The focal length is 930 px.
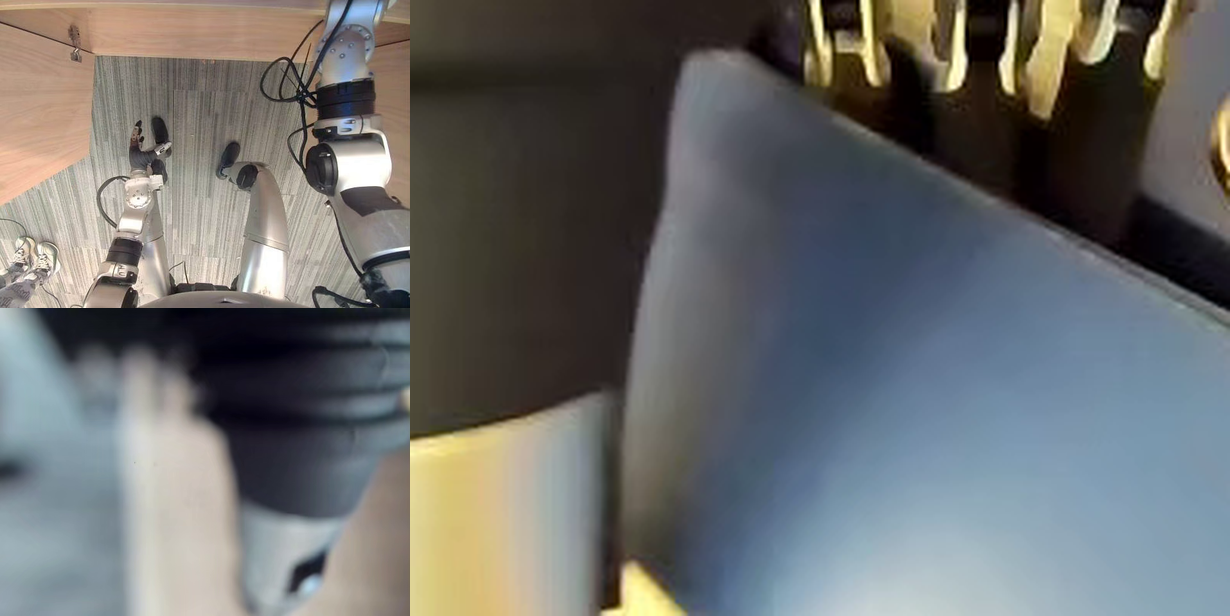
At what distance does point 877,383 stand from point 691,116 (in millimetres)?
41

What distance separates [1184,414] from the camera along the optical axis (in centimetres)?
10.4

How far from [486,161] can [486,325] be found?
0.010 m

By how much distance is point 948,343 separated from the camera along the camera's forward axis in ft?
0.365

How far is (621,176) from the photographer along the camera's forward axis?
60mm

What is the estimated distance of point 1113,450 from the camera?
0.104m

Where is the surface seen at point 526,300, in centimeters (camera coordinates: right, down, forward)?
(-1.9, -0.1, 5.9)

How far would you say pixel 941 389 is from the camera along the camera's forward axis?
4.32 inches

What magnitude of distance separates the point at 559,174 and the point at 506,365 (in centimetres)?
1.3

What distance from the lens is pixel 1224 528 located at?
9.9cm

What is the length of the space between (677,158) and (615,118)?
2.32 inches

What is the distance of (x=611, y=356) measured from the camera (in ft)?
0.217

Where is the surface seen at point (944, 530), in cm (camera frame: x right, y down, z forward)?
(1.4, 2.4, 10.5)

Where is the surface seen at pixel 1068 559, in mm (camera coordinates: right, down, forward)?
(27, 27, 101)

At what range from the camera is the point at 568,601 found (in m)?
0.068

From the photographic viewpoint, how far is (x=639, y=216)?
0.206 feet
